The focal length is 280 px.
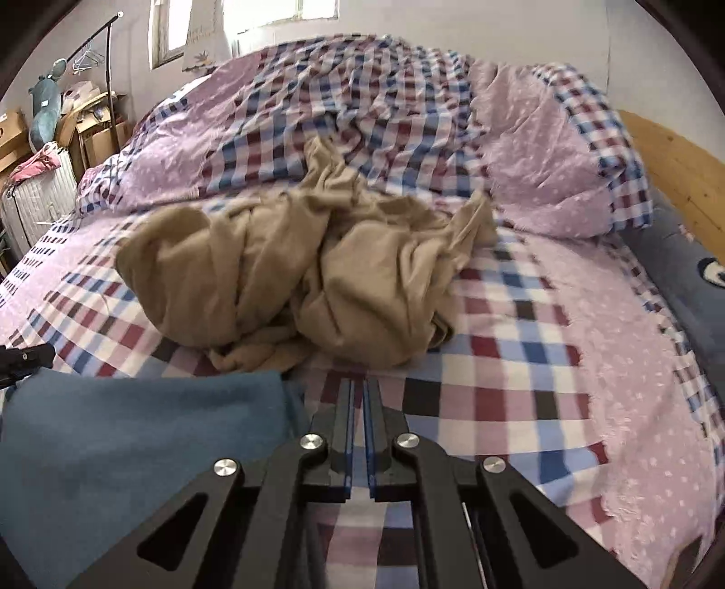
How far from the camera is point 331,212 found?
0.168 metres

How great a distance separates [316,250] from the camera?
0.505ft

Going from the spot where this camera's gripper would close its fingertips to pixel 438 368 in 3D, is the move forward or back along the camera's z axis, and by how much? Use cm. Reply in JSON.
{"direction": "forward", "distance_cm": 5.4}

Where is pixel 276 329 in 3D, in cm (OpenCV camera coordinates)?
(-5.2, 0.9, 17.1)

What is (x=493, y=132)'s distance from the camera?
42.7 centimetres

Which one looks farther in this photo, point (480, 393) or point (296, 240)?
point (480, 393)

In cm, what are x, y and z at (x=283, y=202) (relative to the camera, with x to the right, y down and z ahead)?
(-4.7, -7.2, 16.4)

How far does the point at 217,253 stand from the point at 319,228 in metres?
0.062

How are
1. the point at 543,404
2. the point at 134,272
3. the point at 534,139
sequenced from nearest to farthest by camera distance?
the point at 134,272 → the point at 543,404 → the point at 534,139

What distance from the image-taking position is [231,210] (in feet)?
0.516

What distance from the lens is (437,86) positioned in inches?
18.73

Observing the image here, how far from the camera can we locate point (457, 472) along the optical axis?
6.7cm

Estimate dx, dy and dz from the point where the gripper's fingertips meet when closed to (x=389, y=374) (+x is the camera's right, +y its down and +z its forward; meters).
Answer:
(0.019, 0.002, 0.049)

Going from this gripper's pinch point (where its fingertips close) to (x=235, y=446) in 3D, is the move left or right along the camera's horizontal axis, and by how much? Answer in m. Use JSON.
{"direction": "left", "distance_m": 0.063}

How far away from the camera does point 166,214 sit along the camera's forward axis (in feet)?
0.500

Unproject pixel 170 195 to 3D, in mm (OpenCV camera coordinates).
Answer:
(-350, -223, 397)

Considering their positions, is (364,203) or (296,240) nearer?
(296,240)

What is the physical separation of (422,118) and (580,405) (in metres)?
0.511

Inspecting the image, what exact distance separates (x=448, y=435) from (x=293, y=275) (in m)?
0.131

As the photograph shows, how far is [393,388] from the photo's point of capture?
173 millimetres

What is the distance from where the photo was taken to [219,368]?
0.158 metres

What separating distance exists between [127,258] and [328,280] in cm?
14.1

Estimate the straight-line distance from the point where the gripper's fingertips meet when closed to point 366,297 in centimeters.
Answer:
4.8

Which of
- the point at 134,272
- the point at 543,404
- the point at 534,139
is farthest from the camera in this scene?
the point at 534,139

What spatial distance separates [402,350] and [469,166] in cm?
41.0

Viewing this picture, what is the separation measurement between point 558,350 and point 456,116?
0.505 metres

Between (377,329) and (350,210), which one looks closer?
(377,329)
